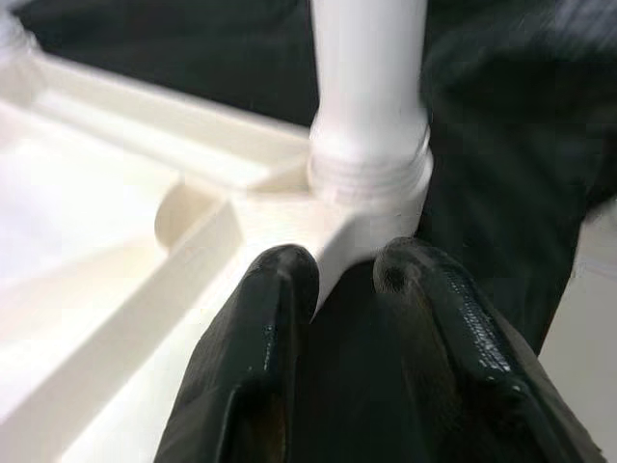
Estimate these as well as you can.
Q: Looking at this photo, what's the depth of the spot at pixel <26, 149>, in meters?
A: Roughly 0.247m from the viewpoint.
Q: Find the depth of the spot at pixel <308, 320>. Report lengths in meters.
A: Somewhere near 0.091m.
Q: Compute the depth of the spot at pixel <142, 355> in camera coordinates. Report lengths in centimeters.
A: The spot at pixel <142, 355> sits about 14.4cm away.
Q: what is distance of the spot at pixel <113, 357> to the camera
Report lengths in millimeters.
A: I'd estimate 137mm.
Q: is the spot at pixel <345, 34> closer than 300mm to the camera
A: yes
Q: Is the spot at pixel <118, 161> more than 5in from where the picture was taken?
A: yes
